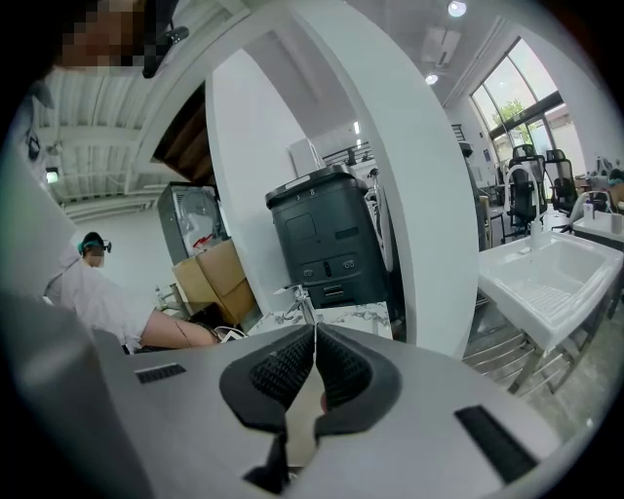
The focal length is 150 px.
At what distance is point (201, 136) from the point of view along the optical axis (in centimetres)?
130.4

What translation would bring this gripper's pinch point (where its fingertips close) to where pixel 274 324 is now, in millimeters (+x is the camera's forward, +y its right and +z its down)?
(430, -152, 239)

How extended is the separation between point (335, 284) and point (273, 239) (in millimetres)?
589

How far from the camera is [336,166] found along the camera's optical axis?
64.1 centimetres

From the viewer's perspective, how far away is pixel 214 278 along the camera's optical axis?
71.1cm

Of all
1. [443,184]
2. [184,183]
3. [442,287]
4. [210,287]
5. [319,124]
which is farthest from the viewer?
[319,124]

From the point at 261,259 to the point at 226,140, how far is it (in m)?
0.872

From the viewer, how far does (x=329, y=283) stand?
801mm

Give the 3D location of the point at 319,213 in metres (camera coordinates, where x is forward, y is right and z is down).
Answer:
(0.740, 0.023, -0.186)

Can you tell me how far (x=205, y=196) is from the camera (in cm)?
148.2

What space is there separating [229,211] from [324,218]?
58.0 centimetres

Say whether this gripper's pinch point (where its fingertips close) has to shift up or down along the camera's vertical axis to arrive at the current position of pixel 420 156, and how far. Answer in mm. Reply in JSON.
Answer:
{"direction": "up", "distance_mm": 288}

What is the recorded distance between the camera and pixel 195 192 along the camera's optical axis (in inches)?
53.89

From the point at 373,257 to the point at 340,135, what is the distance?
509.3 cm

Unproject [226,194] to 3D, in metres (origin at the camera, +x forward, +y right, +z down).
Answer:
(0.794, -0.539, -0.342)

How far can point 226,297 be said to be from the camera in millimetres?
763

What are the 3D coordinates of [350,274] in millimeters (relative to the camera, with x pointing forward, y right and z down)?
(760, 188, 127)

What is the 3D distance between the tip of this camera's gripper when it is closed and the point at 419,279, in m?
0.395

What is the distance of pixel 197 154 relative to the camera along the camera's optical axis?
5.027ft

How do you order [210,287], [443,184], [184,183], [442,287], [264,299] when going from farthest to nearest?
1. [184,183]
2. [264,299]
3. [210,287]
4. [442,287]
5. [443,184]

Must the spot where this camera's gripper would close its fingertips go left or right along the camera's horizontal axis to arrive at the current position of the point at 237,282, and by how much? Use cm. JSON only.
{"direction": "left", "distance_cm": 47.0}

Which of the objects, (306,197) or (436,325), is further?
(306,197)

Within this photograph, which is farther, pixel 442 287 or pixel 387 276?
pixel 387 276

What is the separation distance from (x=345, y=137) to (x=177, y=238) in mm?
5367

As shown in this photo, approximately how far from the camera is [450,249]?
0.311 meters

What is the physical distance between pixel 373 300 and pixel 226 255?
89.5 centimetres

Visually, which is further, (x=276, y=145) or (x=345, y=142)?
(x=345, y=142)
